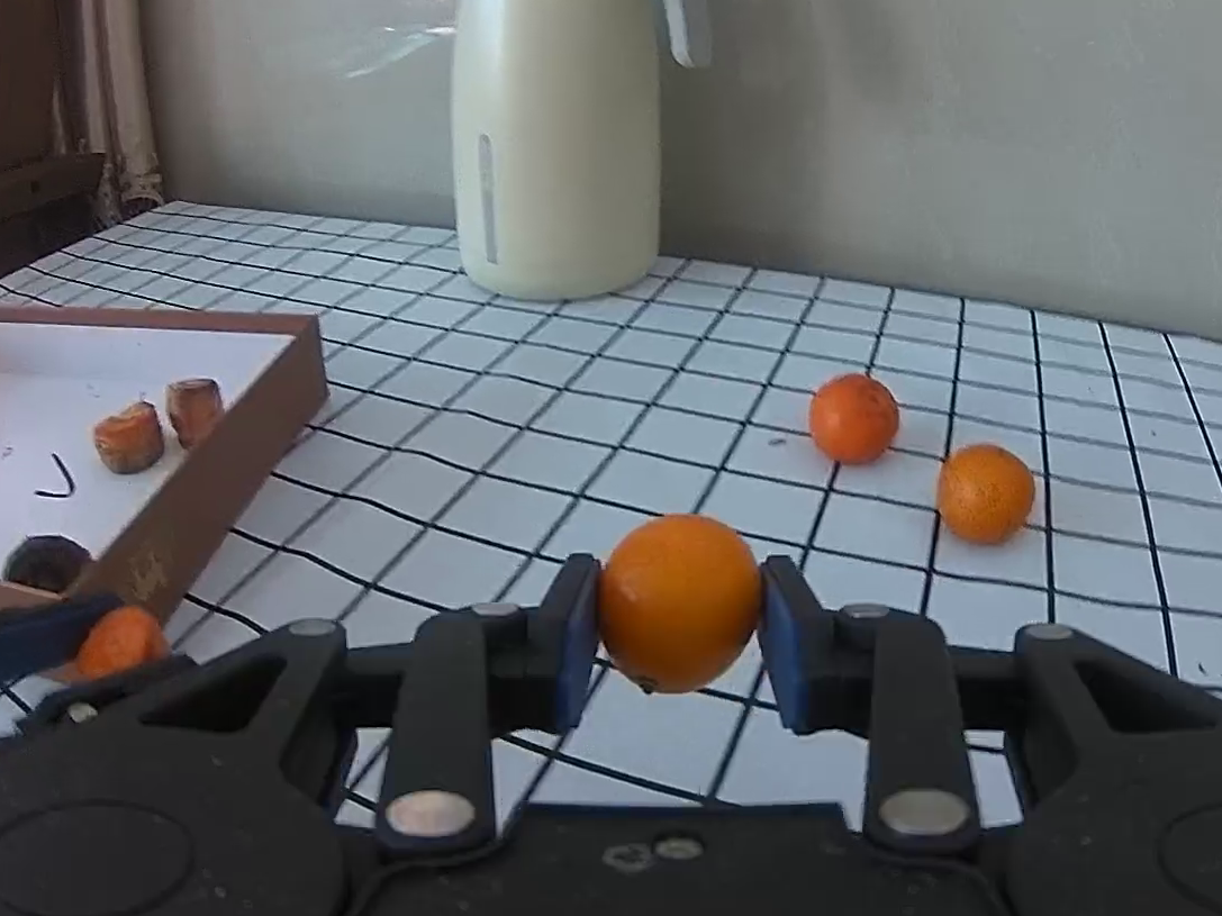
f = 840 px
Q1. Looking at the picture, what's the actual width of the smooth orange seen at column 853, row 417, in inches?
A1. 1.5

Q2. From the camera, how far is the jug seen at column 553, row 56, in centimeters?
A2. 45.8

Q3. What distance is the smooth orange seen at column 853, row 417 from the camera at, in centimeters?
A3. 35.2

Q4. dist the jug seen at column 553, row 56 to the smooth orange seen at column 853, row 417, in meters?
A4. 0.271

